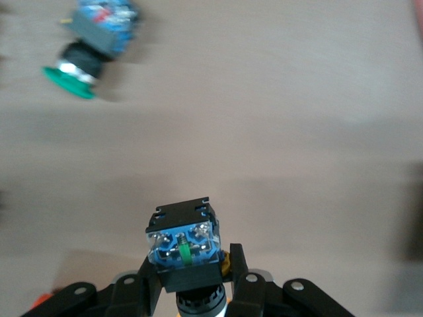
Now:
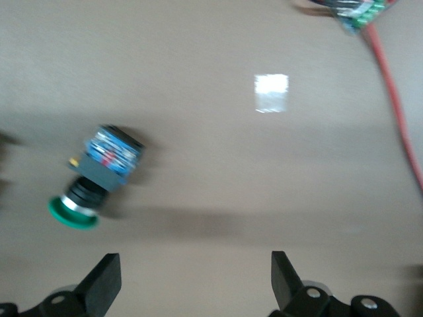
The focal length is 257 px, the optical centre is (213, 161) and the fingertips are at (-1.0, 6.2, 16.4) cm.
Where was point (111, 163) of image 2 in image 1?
[105, 21]
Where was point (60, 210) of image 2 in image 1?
[56, 73]
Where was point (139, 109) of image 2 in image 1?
out of view
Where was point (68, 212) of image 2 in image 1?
[64, 77]
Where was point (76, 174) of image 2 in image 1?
[69, 40]
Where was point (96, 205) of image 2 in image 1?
[93, 73]
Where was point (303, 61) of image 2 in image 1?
out of view
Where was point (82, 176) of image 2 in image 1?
[76, 39]
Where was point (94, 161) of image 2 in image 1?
[88, 19]
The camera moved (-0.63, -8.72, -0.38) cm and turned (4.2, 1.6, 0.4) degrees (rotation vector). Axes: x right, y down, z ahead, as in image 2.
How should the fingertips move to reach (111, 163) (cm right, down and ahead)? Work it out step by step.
Same point in image 1: (105, 21)
Lens distortion: small
Without the rotation = (105, 21) rotated by (-4.2, -1.6, -0.4) degrees = (100, 44)
Shift in y = 44 − 163 = -119 px
Pixels from centre = 44 − 161 = -117 px
Depth = (focal length × move down − pixels from centre × move ahead) ÷ shift = (257 × (-8.72) − (-117) × (-0.38)) ÷ (-119) = (-2241.04 − 44.46) ÷ (-119) = -2285.5 ÷ (-119) = 19.2 cm
Right of the camera = (x − centre x) × depth ÷ focal length = (111 − 213) × 19.2 ÷ 257 = -7.6 cm
Down from the camera = (y − centre y) × depth ÷ focal length = (163 − 161) × 19.2 ÷ 257 = 0.1 cm
Offset = (right, down, depth) − fingertips = (-7.6, 0.1, 19.2) − (-1.0, 6.2, 16.4) = (-6.6, -6.1, 2.8) cm
Between the fingers? no
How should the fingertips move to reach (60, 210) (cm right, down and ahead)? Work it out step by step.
Same point in image 1: (56, 73)
Lens distortion: small
Without the rotation = (56, 73) rotated by (-4.2, -1.6, -0.4) degrees = (49, 93)
Shift in y = 93 − 210 = -117 px
Pixels from centre = 93 − 161 = -68 px
Depth = (focal length × move down − pixels from centre × move ahead) ÷ shift = (257 × (-8.72) − (-68) × (-0.38)) ÷ (-117) = (-2241.04 − 25.84) ÷ (-117) = -2266.88 ÷ (-117) = 19.4 cm
Right of the camera ≈ -11.7 cm
Down from the camera ≈ 3.7 cm
Offset = (right, down, depth) − fingertips = (-11.7, 3.7, 19.4) − (-1.0, 6.2, 16.4) = (-10.7, -2.5, 3.0) cm
Between the fingers? no
